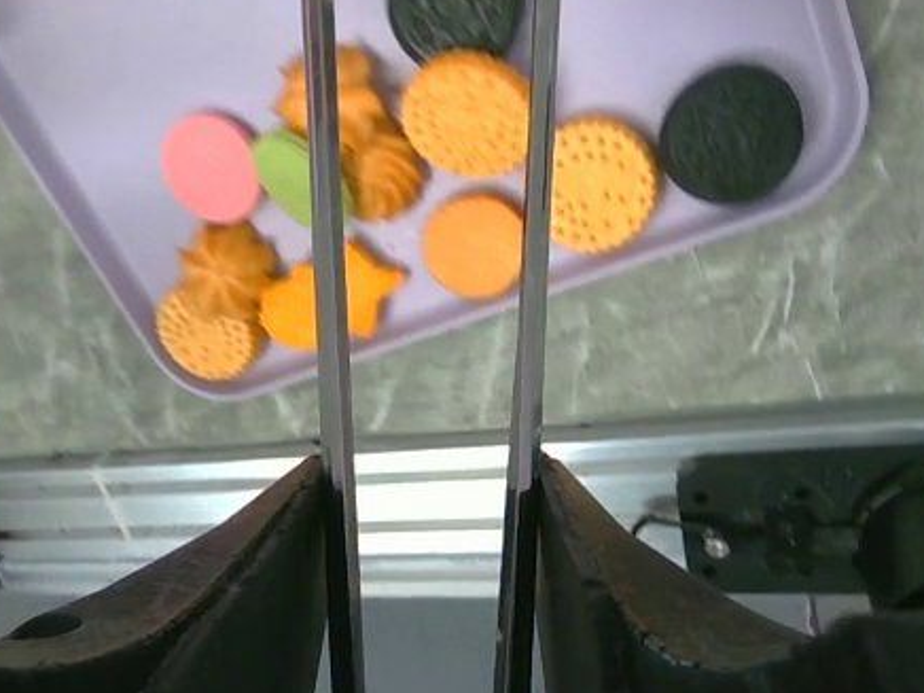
Question: From the camera's spot, on which side of the golden cookie near (x=217, y=348) should I tell someone to look for the orange cookie near (x=467, y=104), left or right?
Answer: right

Question: If the gripper must avoid moving toward the golden cookie near (x=217, y=348), should it shift right or left in the camera image?
Answer: right

Question: Stitching this image onto the right end of a panorama, would the pink cookie near (x=206, y=147) sit nearer the stitch line than the far edge?
Answer: yes

Question: To slide the lilac tray near (x=109, y=3) toward the centre of the photo, which side of it should you push on, left or right?
Answer: left

Question: Camera's-eye view: which sideways move, right or left, would carry the gripper clear of the pink cookie near (x=206, y=147)?
Answer: right

Question: Which of the golden cookie near (x=217, y=348) or the orange cookie near (x=467, y=104) survives longer if the picture is cropped downward from its top?
Answer: the golden cookie

